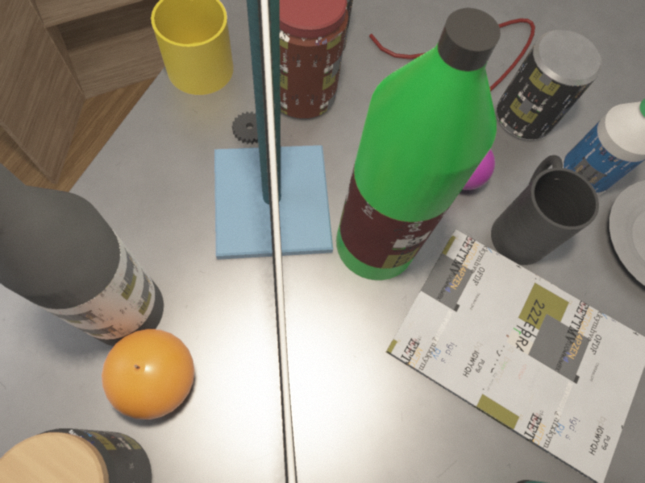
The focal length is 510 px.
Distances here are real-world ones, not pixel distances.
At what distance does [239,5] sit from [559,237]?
1.620 feet

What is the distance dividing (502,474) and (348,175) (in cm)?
34.6

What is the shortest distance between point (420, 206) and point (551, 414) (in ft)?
0.900

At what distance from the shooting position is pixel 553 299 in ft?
1.776

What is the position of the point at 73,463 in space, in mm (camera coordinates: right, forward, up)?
(-168, 345, -150)

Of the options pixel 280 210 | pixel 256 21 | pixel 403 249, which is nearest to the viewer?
pixel 256 21

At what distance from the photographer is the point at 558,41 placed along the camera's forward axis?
1.782 feet

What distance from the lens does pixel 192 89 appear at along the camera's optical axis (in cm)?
60.8

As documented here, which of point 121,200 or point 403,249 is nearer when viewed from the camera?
point 403,249

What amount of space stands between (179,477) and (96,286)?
0.213 m

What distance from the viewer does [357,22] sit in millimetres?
678

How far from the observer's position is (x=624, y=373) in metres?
0.517

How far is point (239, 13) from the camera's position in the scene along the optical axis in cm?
66.9

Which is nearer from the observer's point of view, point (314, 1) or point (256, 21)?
point (256, 21)

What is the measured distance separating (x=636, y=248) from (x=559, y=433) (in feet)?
0.771

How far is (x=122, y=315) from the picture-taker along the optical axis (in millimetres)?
424

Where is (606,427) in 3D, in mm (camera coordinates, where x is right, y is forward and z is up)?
(277, 496, -181)

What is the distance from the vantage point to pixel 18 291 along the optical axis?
32.7 cm

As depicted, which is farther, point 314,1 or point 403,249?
point 314,1

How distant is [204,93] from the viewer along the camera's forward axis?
616mm

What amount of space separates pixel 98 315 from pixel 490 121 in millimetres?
319

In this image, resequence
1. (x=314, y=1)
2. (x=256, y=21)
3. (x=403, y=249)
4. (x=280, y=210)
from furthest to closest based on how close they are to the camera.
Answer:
(x=280, y=210) > (x=314, y=1) > (x=403, y=249) > (x=256, y=21)

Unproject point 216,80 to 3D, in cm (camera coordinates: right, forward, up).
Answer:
(-12.6, 60.3, 19.1)
